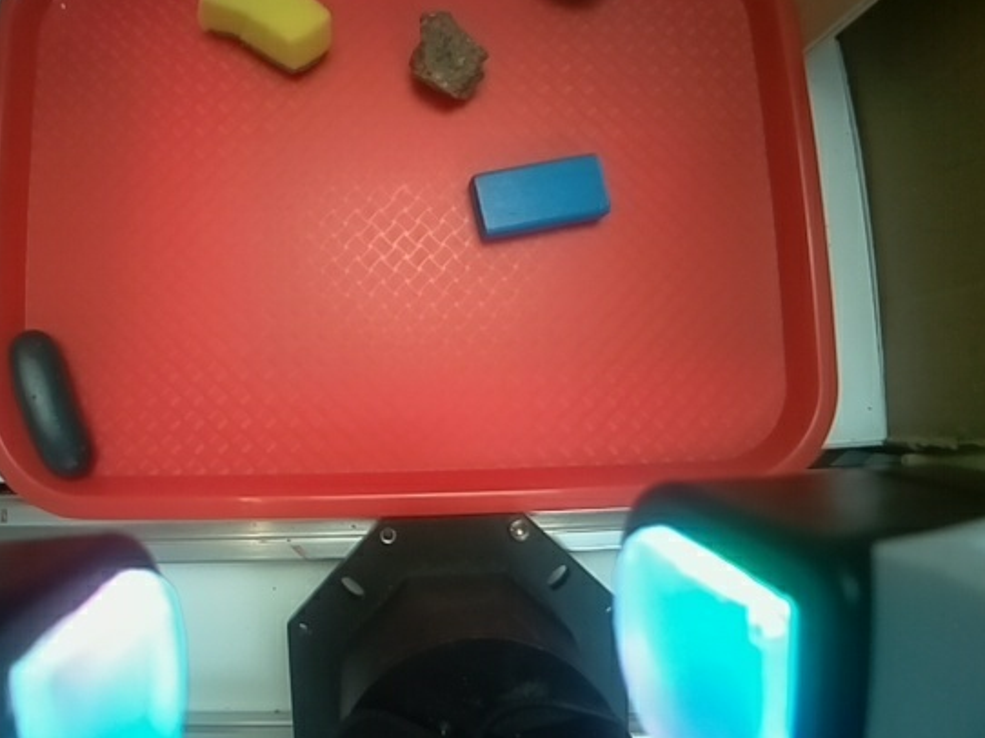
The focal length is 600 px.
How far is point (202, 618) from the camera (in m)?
0.281
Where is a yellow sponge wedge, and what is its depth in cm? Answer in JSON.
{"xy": [268, 13], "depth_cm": 28.0}
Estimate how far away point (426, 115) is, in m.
0.297
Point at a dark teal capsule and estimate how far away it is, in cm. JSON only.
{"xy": [49, 402], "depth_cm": 26.8}
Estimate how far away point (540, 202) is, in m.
0.281
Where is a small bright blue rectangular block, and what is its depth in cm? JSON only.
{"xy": [540, 195], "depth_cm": 28.2}
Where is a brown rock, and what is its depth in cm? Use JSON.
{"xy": [449, 55], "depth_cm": 28.1}
